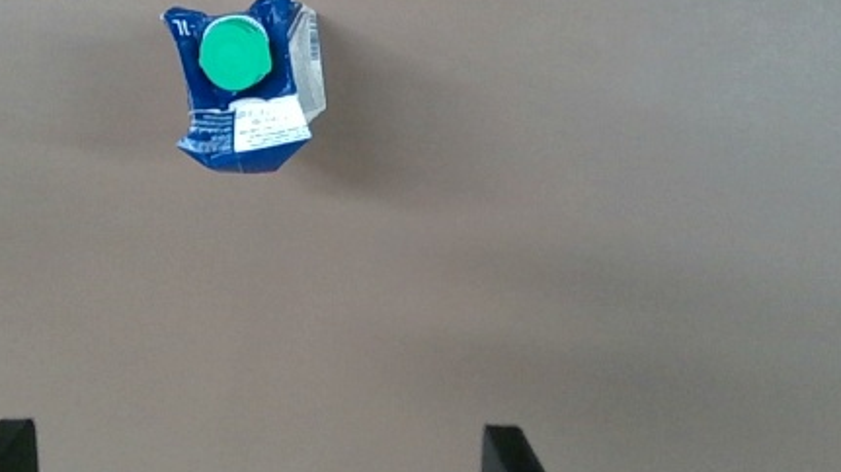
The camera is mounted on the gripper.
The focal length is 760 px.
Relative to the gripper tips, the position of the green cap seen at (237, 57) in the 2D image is higher.
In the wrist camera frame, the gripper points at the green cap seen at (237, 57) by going up.
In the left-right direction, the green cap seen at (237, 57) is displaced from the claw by 2.3 cm left.
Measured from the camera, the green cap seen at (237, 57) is 33.8 cm away.
